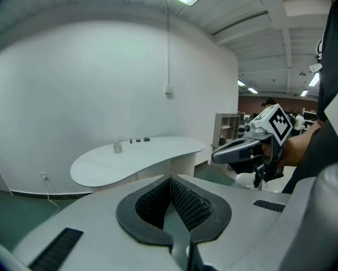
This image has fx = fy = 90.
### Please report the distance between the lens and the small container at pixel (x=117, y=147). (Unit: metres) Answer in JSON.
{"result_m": 0.706}

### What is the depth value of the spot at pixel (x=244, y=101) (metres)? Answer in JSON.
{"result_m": 5.036}

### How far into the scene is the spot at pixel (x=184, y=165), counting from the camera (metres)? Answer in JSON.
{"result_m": 0.981}

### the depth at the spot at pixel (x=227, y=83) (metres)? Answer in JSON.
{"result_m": 1.646}

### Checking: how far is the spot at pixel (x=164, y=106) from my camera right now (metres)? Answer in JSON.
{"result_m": 1.131}

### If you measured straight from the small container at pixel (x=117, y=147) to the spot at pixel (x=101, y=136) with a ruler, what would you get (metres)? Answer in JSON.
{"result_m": 0.358}

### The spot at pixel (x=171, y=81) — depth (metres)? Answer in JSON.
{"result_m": 1.087}

